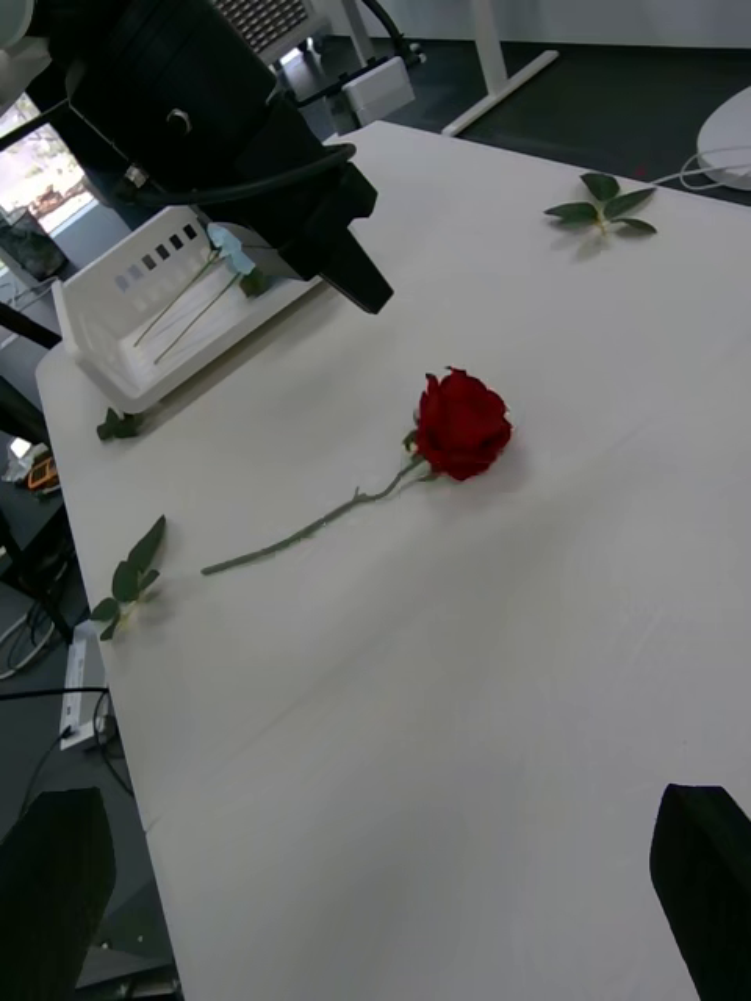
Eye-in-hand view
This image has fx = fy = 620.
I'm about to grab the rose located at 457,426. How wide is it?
7.5 cm
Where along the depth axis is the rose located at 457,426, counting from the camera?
48.8 cm
